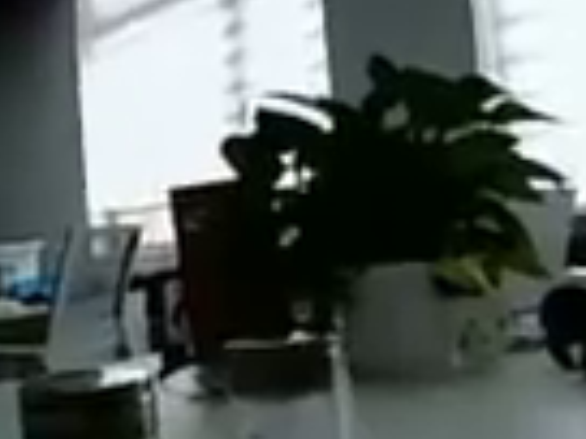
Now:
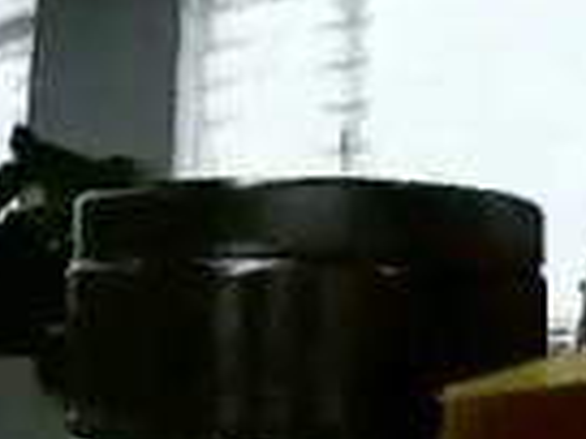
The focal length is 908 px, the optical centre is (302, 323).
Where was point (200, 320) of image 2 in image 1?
moved
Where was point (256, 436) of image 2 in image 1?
moved
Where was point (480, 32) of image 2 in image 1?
out of view
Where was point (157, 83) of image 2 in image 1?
out of view
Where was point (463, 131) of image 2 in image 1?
out of view
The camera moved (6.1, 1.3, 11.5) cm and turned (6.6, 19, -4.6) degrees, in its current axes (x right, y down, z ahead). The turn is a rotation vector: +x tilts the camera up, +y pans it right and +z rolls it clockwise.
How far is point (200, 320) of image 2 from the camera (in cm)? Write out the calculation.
In image 1: it moved, so can't triangulate
Depth ≈ 8.4 cm
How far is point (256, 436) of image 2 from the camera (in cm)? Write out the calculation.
In image 1: it moved, so can't triangulate
Depth ≈ 8.3 cm
